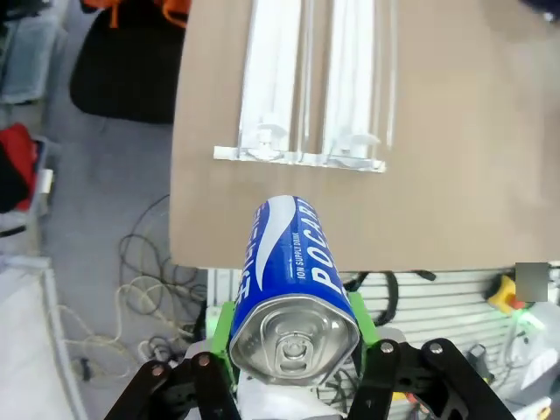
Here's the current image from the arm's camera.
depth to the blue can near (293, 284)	11.6 cm.
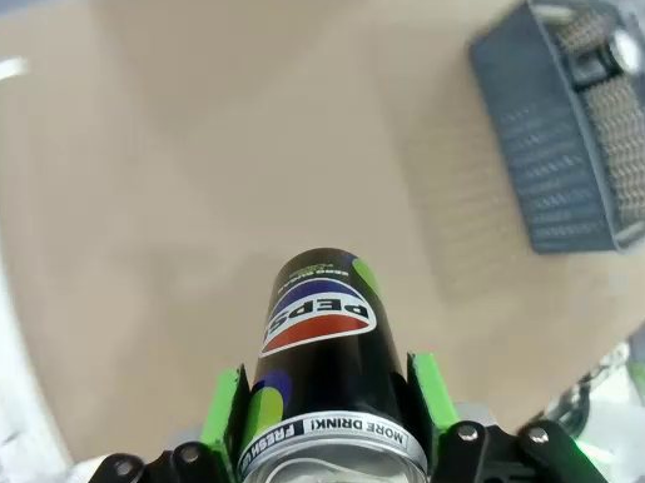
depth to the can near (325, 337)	13.6 cm.
